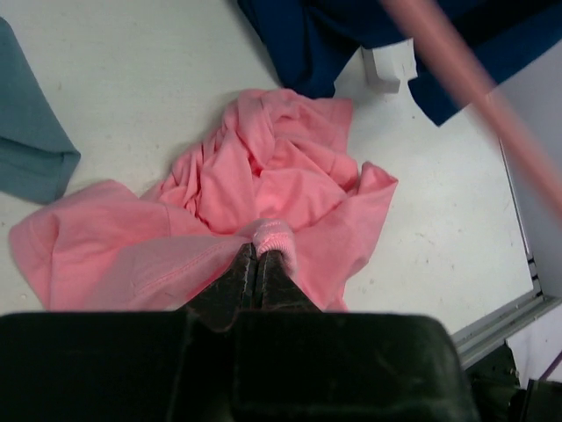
Is pixel (267,87) or pixel (115,168) the nearer one? Tell me briefly.
It looks like pixel (115,168) is nearer.
camera to pixel (84,27) distance pls
Give it in centimetres. Tell me briefly.
Maybe 29.6 centimetres.
Say the depth of pixel (327,57). Give it in centimetres. Tell me briefly.
Looks like 36.0 centimetres.
camera to pixel (296,314) distance pls
Give it in centimetres. Tell me briefly.
Depth: 3.4 centimetres.
Compare the depth of pixel (69,176) and pixel (298,67). Which is farther? Tell me briefly.
Pixel (298,67) is the more distant one.
How far off is pixel (115,168) from pixel (84,27)? Give it in centimetres. Tell me briefly.
About 12.6 centimetres.
How far does pixel (298,67) sit from pixel (69,176)? Give it in centimetres. Tell me briefly.
About 24.1 centimetres.
